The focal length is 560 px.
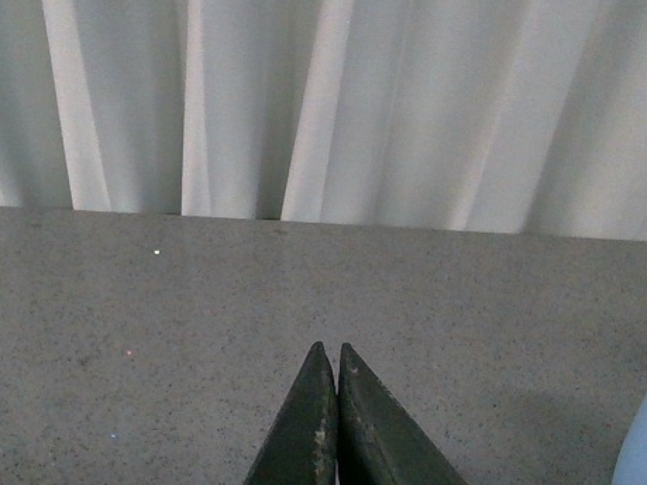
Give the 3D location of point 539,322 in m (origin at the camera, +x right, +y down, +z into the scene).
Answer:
(0.200, 0.075, 0.545)

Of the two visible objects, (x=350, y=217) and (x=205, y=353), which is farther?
(x=350, y=217)

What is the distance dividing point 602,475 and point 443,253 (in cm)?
28.5

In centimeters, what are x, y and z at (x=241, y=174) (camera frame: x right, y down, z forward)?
(-9.2, -7.7, 62.7)

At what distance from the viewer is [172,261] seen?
0.580 metres

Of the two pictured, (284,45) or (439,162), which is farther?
(439,162)

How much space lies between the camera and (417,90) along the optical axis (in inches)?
23.61

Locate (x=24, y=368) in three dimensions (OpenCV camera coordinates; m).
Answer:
(-0.241, 0.102, 0.433)

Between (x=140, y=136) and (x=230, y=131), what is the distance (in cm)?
10.4

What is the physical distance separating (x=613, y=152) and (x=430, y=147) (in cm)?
19.6

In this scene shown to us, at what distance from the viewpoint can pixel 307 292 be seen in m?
0.553

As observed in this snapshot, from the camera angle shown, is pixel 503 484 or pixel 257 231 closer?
pixel 503 484

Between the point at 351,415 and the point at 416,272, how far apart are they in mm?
525

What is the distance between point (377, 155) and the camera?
63.0 centimetres

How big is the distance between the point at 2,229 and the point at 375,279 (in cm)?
42.3

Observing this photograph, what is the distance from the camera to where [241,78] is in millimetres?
562

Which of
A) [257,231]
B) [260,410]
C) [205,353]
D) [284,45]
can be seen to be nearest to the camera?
[260,410]

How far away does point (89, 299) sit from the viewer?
0.515 meters

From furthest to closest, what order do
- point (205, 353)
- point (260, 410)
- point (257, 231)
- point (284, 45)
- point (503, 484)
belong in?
1. point (257, 231)
2. point (284, 45)
3. point (205, 353)
4. point (260, 410)
5. point (503, 484)

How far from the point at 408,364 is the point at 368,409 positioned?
41.2 centimetres

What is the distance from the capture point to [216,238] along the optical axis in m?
0.626

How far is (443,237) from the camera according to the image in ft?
2.184

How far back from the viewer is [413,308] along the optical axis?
54.7cm
